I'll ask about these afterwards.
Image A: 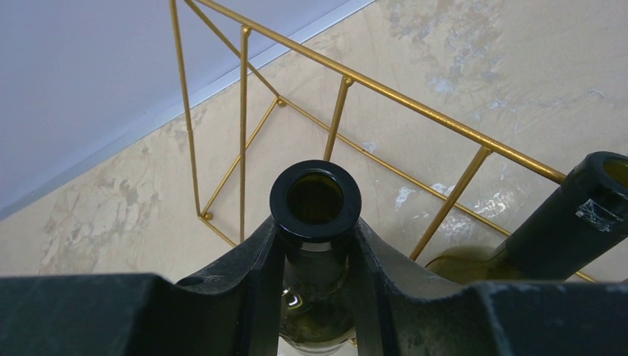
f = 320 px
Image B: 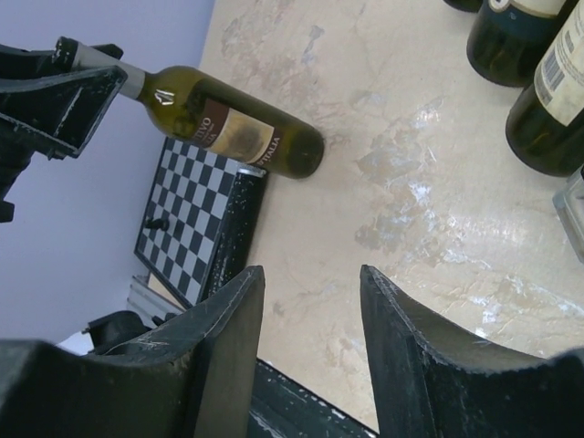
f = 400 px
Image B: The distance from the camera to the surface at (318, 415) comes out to 429 millimeters.
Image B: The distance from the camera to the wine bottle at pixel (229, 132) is 414 millimeters.
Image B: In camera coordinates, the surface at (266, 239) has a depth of 558 millimeters.
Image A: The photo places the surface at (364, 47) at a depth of 415 millimeters.
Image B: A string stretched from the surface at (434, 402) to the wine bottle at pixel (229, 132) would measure 381 millimeters.
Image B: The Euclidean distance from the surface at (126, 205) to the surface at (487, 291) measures 720 millimeters.
